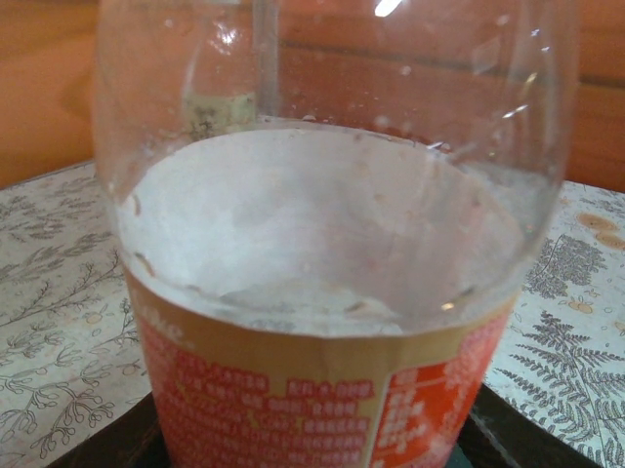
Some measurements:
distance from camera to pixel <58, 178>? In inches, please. roughly 16.8 in
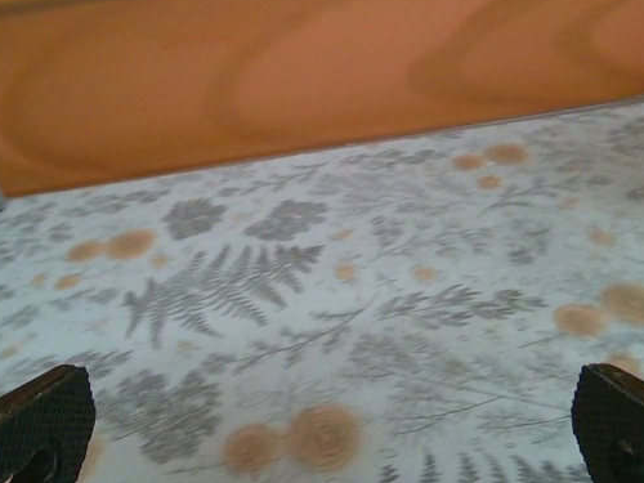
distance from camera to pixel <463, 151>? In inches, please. roughly 19.5 in
